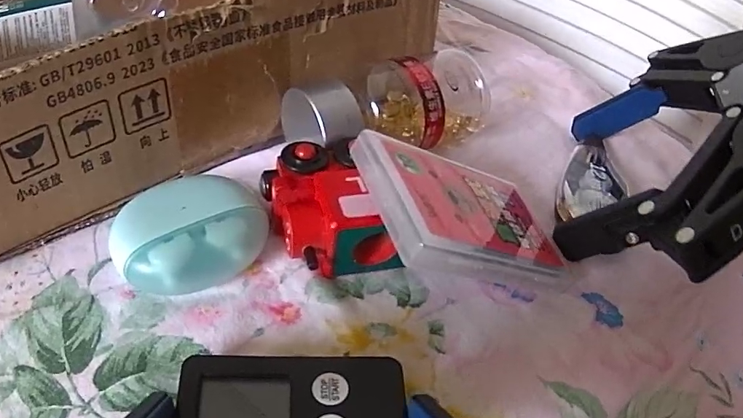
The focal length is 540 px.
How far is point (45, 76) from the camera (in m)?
0.165
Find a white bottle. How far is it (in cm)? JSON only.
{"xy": [7, 28], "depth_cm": 23.9}
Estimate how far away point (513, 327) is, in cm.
18.8
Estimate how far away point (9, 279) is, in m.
0.197
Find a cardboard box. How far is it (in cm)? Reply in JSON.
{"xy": [182, 93], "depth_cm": 20.4}
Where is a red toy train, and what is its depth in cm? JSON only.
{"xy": [328, 217], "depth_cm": 18.8}
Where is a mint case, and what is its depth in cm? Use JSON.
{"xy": [189, 243], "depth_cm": 18.8}
